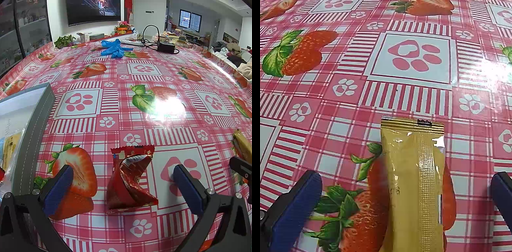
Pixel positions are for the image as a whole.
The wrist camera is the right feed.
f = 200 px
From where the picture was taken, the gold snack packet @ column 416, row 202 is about 9 centimetres away.
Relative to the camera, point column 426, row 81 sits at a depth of 15 centimetres.
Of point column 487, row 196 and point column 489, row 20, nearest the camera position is point column 487, row 196.
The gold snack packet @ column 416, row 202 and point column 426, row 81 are 9 centimetres apart.
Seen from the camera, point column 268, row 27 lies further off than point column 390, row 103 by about 9 centimetres.
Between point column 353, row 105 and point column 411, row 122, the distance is 5 centimetres.
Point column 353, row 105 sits 14 centimetres from the camera.
